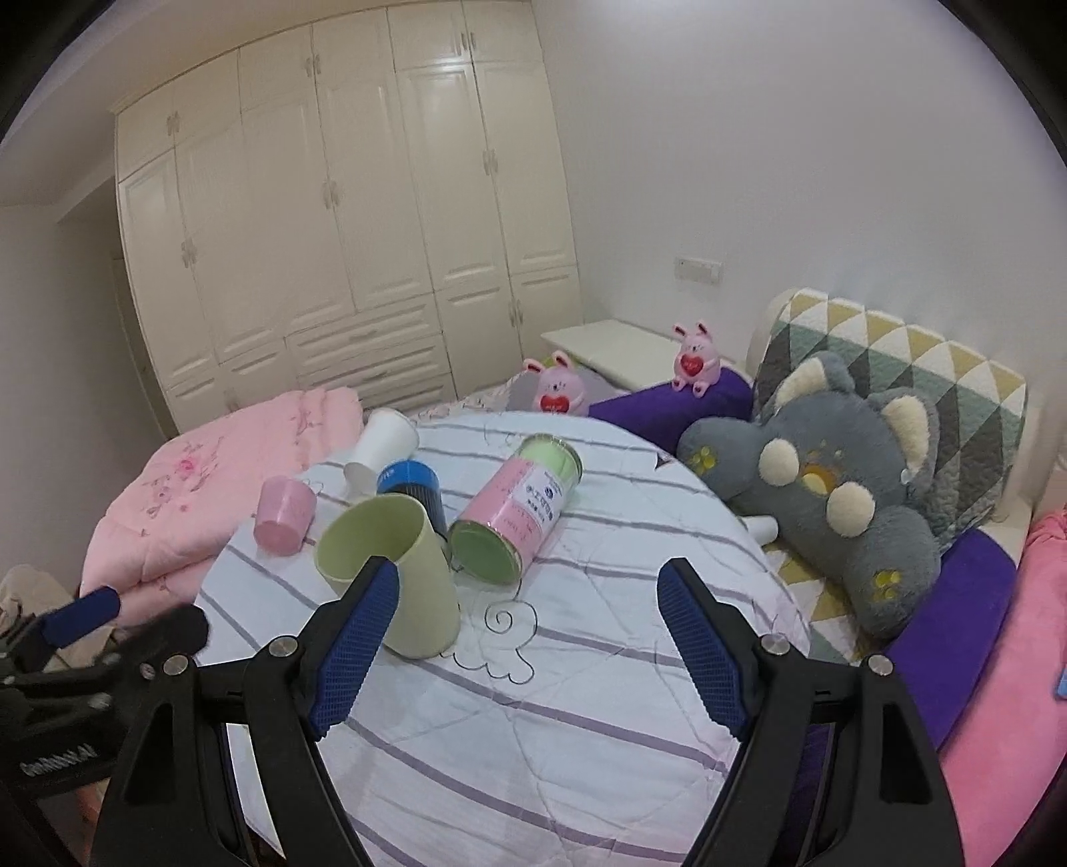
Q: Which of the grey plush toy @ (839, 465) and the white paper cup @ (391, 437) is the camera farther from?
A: That's the grey plush toy.
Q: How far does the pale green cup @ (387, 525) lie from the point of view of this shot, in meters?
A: Roughly 0.272 meters from the viewpoint.
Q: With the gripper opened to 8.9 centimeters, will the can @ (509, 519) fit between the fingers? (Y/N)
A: Y
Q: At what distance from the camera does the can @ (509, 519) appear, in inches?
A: Around 11.7 inches.
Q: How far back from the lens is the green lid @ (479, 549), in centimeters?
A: The green lid @ (479, 549) sits about 30.3 centimeters away.
